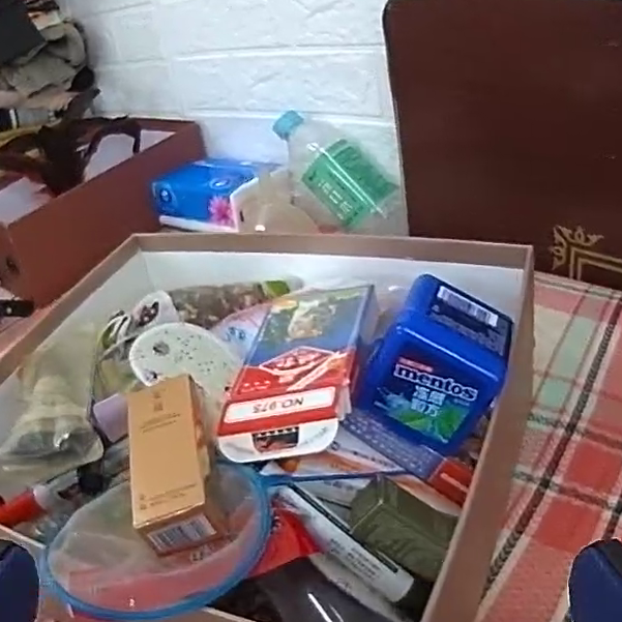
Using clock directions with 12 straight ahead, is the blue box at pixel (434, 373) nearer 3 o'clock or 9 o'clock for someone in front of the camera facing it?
9 o'clock

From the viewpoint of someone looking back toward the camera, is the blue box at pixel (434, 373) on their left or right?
left

